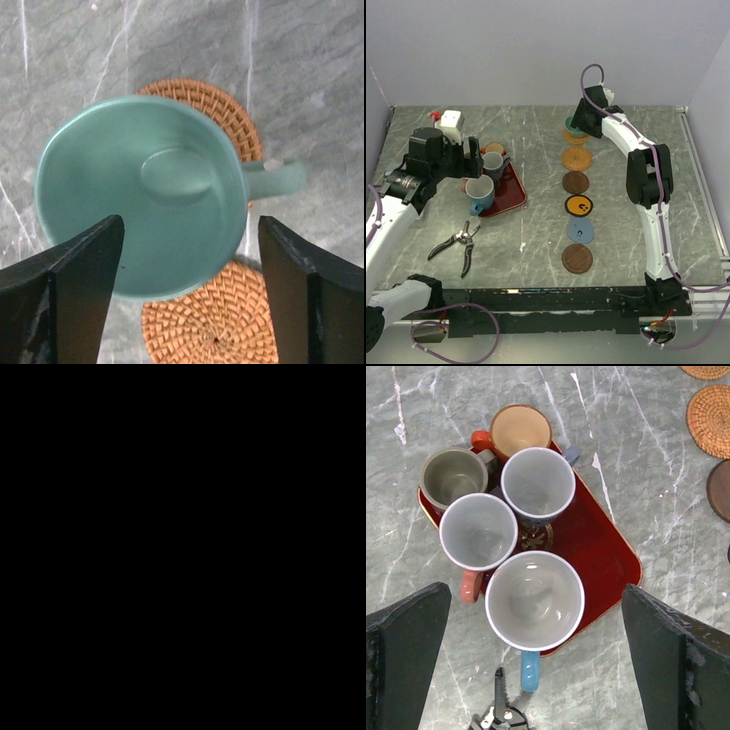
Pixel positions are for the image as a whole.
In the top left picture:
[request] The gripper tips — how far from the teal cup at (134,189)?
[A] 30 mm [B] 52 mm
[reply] B
